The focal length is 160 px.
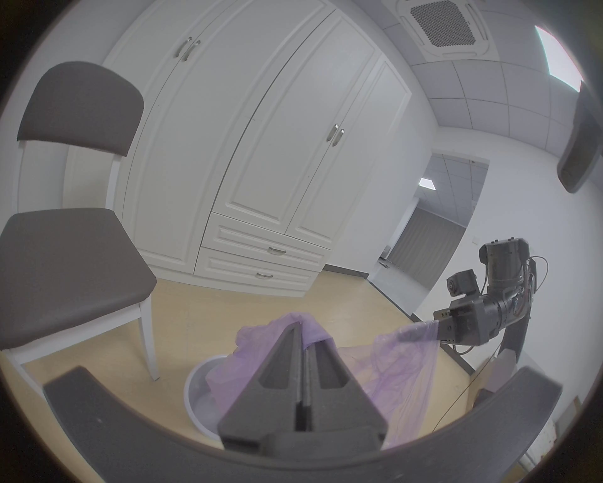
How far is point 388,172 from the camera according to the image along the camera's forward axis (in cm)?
178.7

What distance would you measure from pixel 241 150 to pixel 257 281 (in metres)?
0.720

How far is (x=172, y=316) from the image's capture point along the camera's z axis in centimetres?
56.4

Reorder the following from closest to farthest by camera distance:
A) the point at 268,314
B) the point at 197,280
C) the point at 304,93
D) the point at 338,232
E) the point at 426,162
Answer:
the point at 304,93 < the point at 197,280 < the point at 268,314 < the point at 338,232 < the point at 426,162

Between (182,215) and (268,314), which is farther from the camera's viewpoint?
(268,314)

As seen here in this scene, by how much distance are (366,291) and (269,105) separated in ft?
7.212

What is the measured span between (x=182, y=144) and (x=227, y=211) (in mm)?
346

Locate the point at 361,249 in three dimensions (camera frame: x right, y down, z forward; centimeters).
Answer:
(85.0, 9.7, 220.3)

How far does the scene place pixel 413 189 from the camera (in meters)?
2.159

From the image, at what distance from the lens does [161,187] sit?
525 millimetres

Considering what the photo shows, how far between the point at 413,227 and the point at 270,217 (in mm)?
6586

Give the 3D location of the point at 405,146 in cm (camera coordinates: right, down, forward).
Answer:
(136.8, -125.7, 171.6)

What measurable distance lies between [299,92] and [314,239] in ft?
2.604

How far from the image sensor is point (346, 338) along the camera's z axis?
1.003 metres

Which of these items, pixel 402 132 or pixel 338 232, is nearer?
pixel 338 232

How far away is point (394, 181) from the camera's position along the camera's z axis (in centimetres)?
189.6

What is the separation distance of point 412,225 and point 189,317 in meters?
7.073

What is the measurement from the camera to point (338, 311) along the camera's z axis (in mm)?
1294

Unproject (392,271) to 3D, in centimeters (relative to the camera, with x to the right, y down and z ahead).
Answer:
(297.1, 94.1, 482.9)

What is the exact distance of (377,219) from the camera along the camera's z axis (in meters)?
2.071

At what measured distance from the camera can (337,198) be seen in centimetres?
94.6

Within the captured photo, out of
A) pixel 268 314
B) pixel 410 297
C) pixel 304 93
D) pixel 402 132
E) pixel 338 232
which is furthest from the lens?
pixel 410 297
